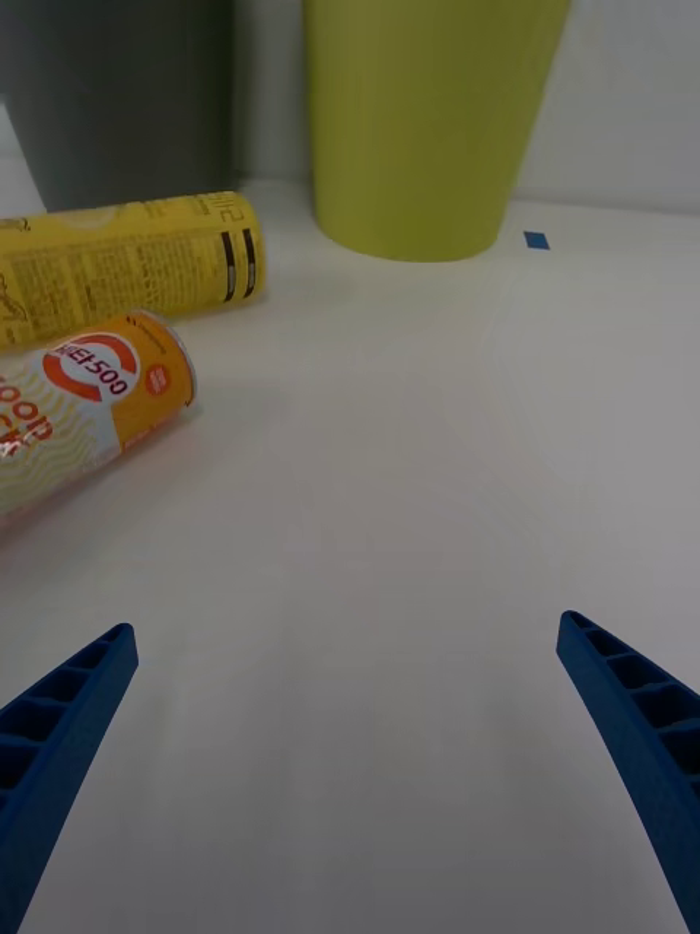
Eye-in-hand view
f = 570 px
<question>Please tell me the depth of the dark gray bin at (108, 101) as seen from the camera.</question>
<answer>14.8 inches</answer>
